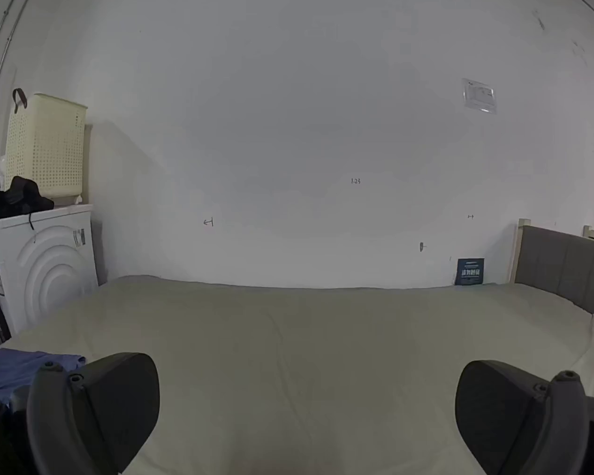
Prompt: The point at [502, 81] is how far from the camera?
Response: Roughly 39.7 inches from the viewpoint.

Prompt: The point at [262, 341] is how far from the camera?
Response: Roughly 27.2 inches from the viewpoint.

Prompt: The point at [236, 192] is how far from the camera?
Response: Roughly 44.7 inches from the viewpoint.

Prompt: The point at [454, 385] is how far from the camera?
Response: Roughly 18.5 inches from the viewpoint.

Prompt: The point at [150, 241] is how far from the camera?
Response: Roughly 46.3 inches from the viewpoint.

